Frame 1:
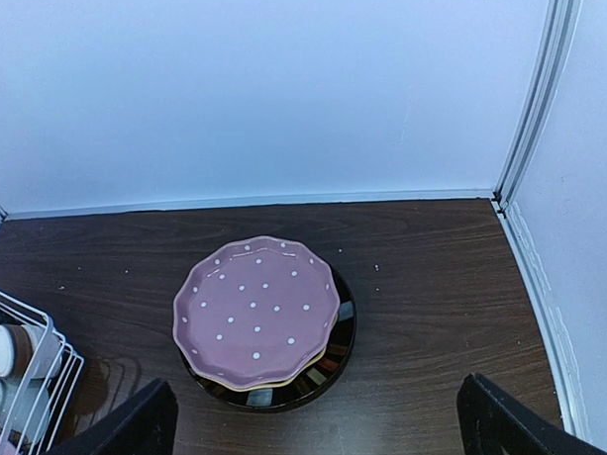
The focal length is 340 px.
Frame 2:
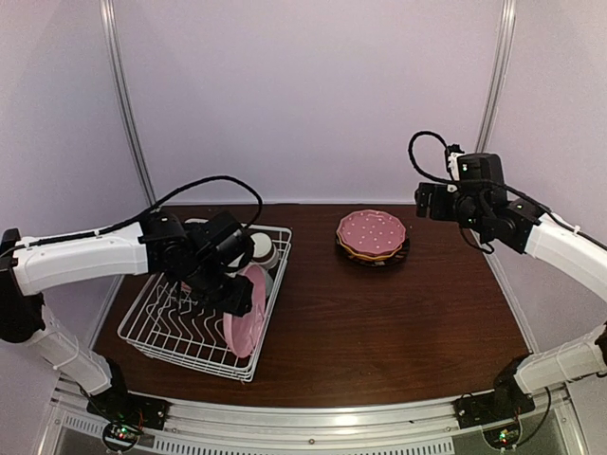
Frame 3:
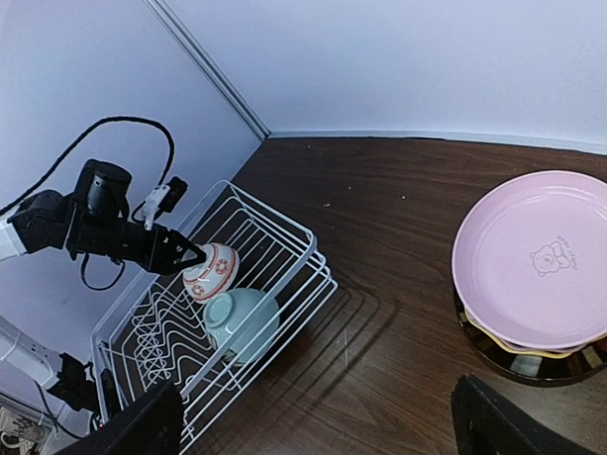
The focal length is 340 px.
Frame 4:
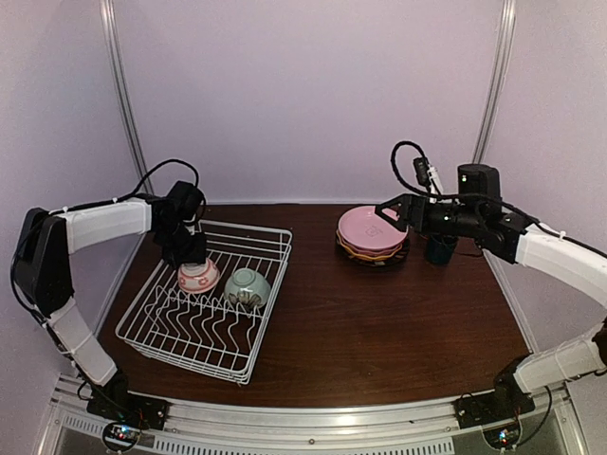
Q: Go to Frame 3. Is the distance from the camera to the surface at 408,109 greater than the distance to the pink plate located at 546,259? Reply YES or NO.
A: YES
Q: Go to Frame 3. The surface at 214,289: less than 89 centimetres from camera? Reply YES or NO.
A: YES
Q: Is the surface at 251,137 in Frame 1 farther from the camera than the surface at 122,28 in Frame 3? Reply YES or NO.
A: NO
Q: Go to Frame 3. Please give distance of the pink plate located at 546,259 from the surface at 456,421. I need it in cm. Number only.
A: 25.8
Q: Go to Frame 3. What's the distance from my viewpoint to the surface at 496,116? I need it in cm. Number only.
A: 44.3
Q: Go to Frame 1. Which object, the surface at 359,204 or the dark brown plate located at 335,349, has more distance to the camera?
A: surface at 359,204
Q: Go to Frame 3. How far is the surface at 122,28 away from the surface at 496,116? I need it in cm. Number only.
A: 81.0
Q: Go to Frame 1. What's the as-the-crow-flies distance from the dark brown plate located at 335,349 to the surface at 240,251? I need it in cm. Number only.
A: 17.4
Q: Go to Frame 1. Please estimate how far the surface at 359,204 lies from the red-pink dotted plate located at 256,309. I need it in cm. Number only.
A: 25.4
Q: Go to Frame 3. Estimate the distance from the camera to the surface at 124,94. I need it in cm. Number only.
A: 66.8
